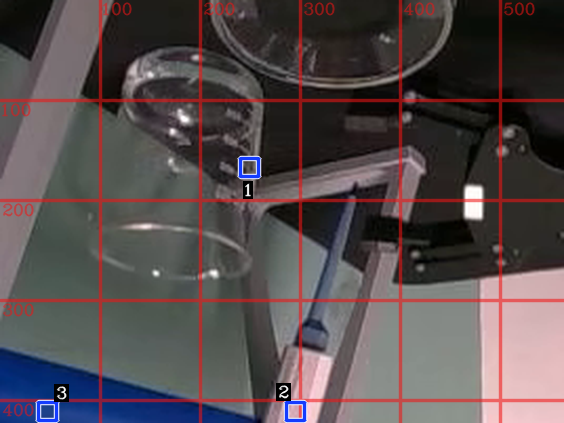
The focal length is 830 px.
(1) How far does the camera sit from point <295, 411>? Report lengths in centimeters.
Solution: Around 48.0 cm
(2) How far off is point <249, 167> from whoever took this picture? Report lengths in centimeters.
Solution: Around 50.1 cm
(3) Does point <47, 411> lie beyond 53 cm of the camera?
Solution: No
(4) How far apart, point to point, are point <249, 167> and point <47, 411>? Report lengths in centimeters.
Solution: Around 18.8 cm
